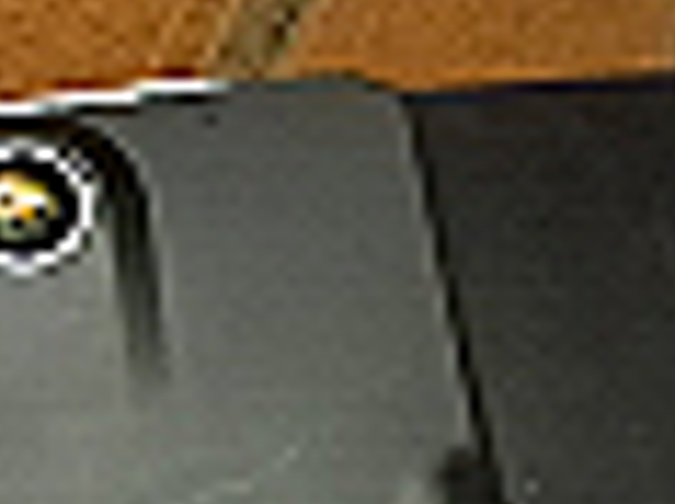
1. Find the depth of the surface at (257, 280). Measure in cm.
46.1 centimetres
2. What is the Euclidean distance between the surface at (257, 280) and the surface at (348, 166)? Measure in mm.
71 millimetres
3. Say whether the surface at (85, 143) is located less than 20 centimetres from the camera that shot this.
no
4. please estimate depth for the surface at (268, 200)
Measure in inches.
18.7 inches
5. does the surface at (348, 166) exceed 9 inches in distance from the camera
yes
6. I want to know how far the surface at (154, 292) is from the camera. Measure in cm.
45.3 centimetres
